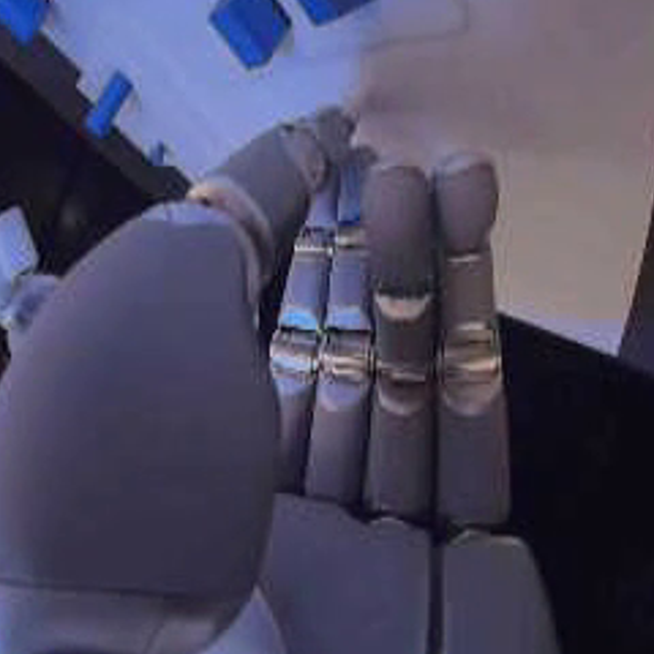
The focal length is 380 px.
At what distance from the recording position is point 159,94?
201 mm

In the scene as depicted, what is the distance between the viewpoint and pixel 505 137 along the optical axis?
11.5 centimetres

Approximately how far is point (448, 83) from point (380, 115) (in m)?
0.035

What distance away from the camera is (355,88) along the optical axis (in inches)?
5.06

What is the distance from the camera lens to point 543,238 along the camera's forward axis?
14.9cm

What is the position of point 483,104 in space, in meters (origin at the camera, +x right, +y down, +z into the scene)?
(0.053, -0.055, 0.107)

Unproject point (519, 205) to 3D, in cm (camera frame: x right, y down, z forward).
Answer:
(8.0, -3.7, 14.0)

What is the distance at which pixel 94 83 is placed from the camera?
23.6 centimetres

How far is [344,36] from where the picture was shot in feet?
0.333

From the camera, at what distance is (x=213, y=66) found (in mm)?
153

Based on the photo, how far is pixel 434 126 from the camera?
0.127 meters

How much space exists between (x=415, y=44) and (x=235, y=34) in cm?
5.6

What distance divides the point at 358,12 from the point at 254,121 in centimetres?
10.5

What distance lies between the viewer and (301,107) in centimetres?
15.3

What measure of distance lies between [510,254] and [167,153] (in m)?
0.278

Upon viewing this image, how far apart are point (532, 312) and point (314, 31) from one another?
176 millimetres

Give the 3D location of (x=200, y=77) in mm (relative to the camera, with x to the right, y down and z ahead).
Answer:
(-63, -106, 167)

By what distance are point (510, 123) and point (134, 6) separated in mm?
173
